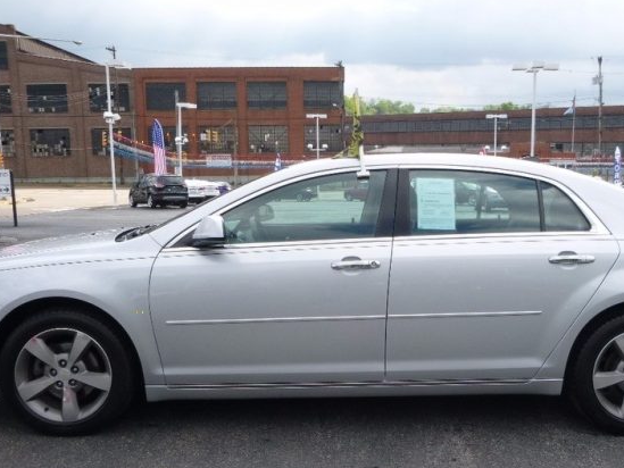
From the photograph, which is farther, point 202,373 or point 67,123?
point 67,123

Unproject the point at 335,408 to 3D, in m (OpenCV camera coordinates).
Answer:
(0.16, 1.16, 4.36)

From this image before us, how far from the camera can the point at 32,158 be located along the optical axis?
73513 mm

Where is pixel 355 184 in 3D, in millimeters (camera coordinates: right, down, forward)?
(266, -301, 4030)

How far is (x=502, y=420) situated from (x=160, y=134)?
40791 millimetres

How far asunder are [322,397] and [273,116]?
7129cm

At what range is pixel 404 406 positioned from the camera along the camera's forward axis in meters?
4.39

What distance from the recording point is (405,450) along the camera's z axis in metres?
3.69

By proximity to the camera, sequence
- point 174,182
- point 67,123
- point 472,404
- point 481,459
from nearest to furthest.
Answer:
point 481,459, point 472,404, point 174,182, point 67,123

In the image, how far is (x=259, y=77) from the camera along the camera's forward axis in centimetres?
7346

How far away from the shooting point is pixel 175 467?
11.7 ft

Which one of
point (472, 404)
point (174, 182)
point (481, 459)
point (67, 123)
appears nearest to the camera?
point (481, 459)

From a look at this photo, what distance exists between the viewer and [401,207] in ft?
12.8

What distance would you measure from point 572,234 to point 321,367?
1.67 m

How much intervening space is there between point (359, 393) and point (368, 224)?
1002mm

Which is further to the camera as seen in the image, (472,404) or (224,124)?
(224,124)

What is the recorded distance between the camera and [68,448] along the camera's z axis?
383 cm

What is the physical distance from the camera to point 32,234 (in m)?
17.5

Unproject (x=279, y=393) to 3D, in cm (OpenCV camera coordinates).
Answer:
(-19, 94, 387)

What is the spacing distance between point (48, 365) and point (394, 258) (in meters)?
2.10

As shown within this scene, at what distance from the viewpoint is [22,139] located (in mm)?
73266

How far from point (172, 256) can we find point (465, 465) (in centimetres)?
202

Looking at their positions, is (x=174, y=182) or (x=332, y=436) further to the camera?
(x=174, y=182)
